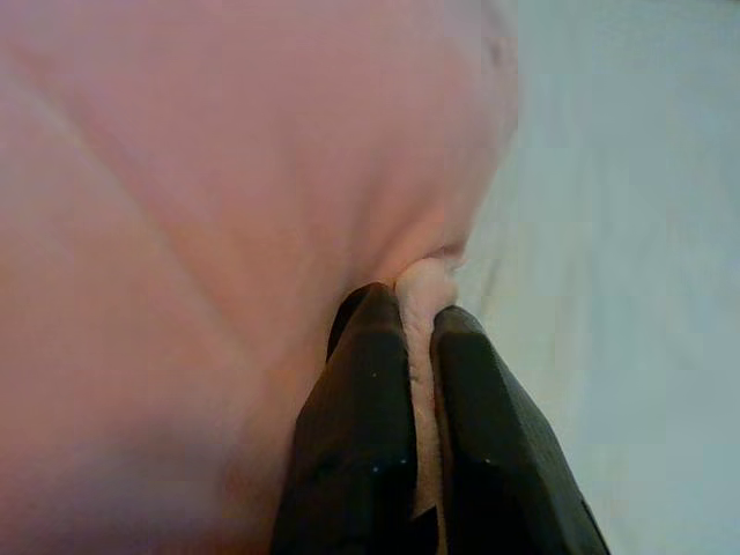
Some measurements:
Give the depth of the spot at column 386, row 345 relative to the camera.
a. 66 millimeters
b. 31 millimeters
a
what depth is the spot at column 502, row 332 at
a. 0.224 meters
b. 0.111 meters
a
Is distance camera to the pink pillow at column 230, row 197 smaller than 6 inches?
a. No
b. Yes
b
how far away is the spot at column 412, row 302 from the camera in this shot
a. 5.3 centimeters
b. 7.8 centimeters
b
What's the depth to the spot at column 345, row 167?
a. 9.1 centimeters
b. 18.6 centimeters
a
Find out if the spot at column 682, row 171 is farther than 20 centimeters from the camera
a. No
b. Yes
b
